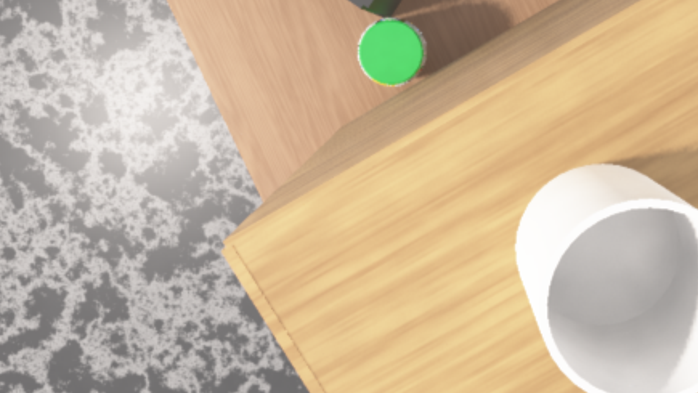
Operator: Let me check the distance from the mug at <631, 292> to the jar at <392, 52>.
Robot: 17.7 inches
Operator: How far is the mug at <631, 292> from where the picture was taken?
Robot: 15.1 inches
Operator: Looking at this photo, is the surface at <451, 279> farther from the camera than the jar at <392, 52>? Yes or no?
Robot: no
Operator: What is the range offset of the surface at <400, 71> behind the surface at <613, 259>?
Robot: 15.9 inches
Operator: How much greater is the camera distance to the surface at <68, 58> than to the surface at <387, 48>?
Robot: 36.6 inches
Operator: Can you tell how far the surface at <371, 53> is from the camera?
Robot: 30.9 inches
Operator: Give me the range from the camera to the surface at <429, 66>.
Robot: 34.9 inches
